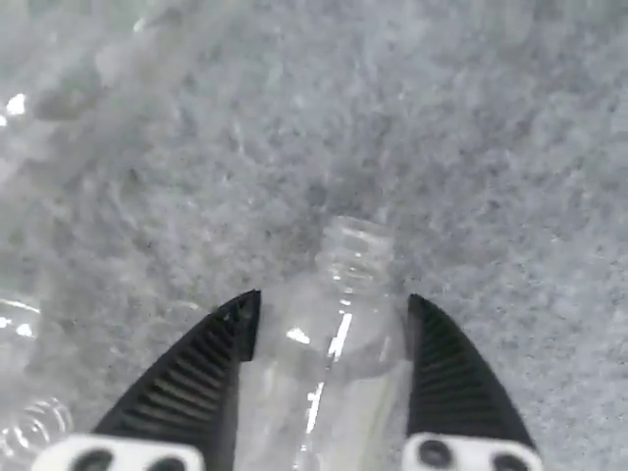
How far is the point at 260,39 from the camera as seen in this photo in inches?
4.64

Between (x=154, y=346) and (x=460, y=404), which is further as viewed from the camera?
(x=154, y=346)

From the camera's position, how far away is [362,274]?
137 mm

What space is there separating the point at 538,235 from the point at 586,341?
4.6 cm

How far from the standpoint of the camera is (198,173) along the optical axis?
0.413 feet

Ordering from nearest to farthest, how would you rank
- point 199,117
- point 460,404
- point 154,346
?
1. point 460,404
2. point 199,117
3. point 154,346

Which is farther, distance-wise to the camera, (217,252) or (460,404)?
(217,252)

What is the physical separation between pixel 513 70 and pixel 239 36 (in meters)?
0.076

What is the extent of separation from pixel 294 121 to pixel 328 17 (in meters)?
0.028

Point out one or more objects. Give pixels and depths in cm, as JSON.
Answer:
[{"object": "grey tabletop", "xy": [539, 146], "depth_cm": 13.0}]

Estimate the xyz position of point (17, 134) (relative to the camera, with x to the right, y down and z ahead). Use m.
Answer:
(-0.083, -0.028, 0.120)

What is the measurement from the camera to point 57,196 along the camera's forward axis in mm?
126

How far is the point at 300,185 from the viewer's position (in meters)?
0.129

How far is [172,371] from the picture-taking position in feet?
0.310

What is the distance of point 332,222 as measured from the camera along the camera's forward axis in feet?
0.435

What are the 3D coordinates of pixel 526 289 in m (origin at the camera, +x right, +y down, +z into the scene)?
(0.066, 0.018, 0.145)

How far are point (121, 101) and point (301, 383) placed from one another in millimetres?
96

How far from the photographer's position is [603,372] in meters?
0.158
